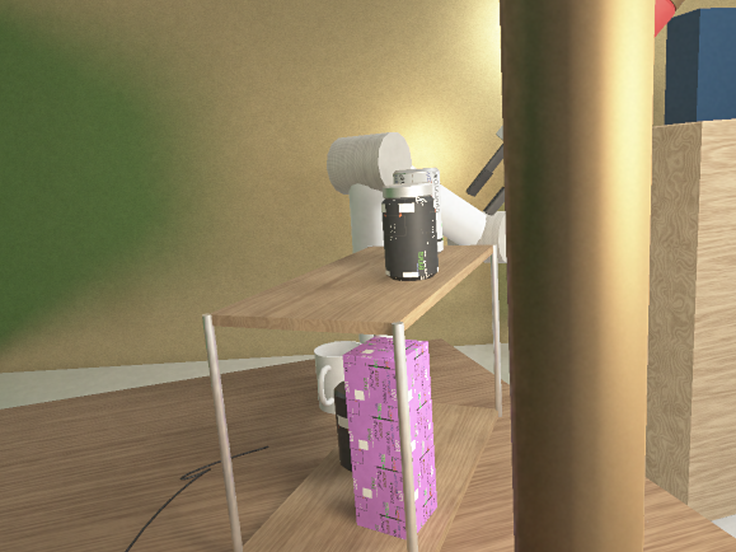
Tell which is farther away: the spot at (326, 511) or the spot at (709, 267).
The spot at (709, 267).
So how much further back is the spot at (355, 157) than the box located at (383, 434), then? No need to be exact.
Approx. 38 centimetres.
Need the farther of the jar located at (409, 232) and the spot at (723, 153) from the camera.
The spot at (723, 153).
How far from the camera would you say the spot at (670, 116) is? No need to be exact.
Approx. 244 centimetres.
Which one's nearer, the spot at (599, 99) or the spot at (368, 482)?
The spot at (599, 99).
